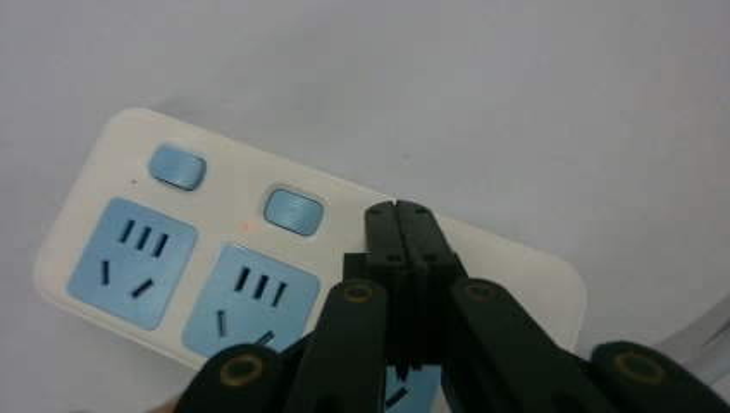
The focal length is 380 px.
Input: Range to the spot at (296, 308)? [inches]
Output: 4.4
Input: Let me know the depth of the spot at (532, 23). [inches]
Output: 6.2
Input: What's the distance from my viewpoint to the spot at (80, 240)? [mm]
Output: 121
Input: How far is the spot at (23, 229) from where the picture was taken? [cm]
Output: 15.3
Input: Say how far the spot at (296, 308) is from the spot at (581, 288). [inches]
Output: 3.4
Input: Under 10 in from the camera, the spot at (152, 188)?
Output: Yes
